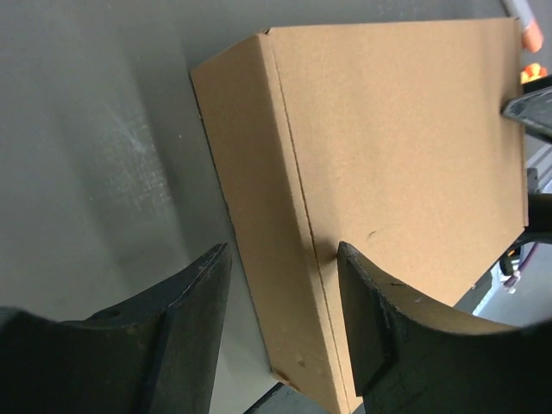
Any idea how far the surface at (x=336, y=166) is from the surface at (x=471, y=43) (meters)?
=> 0.151 m
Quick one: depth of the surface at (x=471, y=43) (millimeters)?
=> 217 mm
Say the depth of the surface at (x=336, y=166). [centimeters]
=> 14.7 cm
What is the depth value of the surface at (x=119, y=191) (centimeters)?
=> 15.1 cm
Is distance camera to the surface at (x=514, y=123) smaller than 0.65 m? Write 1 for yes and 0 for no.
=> 1
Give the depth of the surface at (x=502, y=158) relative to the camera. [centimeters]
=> 26.3 cm
